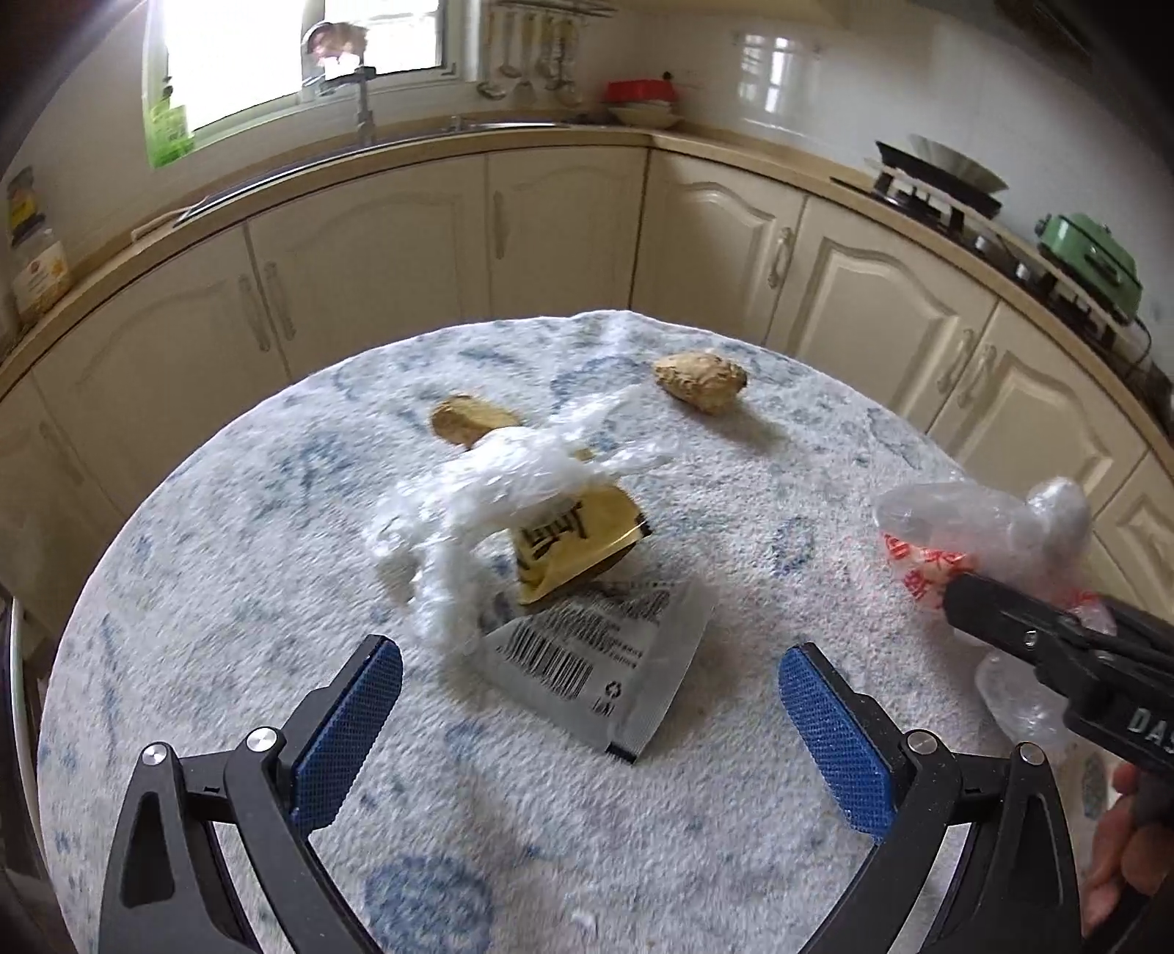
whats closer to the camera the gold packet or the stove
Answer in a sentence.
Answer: I'd say the gold packet.
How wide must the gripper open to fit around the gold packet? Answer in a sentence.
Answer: I'd estimate 2.5 centimeters.
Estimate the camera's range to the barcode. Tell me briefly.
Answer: Close to 13.1 centimeters.
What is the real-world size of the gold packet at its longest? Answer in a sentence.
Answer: It's 3.9 centimeters long.
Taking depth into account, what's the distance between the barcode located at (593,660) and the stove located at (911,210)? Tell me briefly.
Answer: Roughly 94.3 centimeters.
